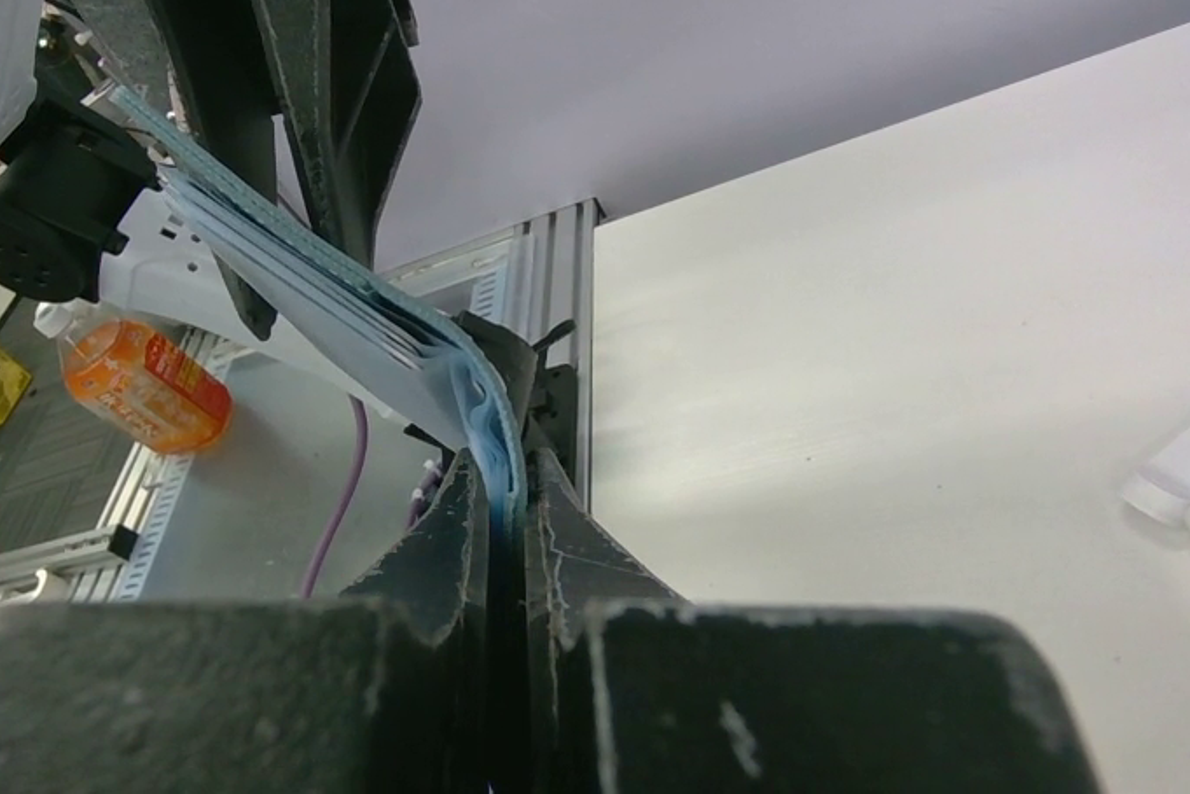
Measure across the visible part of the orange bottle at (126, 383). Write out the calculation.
Actual size ≈ 10.4 cm
Edges: (104, 418), (162, 331)
Size in the image = √((162 - 104)² + (418 - 331)²) = 105 px
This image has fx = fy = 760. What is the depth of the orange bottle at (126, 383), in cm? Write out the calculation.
Distance = focal length · actual size / size in the image = 760 · 10.4 / 105 = 75.3 cm
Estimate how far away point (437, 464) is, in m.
0.627
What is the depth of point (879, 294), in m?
0.526
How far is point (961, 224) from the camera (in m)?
0.528
